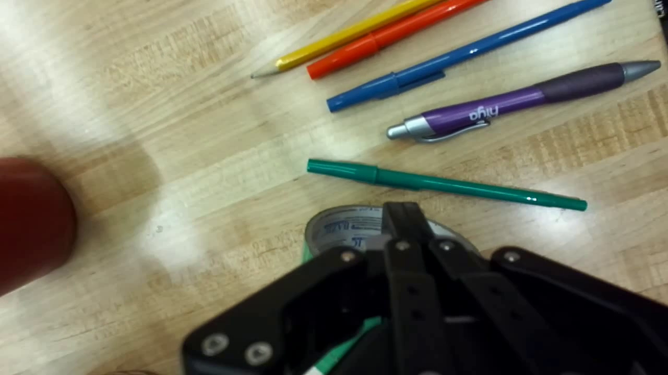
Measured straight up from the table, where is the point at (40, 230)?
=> about 3.1 centimeters
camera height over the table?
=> about 22.3 centimeters
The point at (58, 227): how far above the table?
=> about 1.8 centimeters
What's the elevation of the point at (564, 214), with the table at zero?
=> about 0.0 centimeters
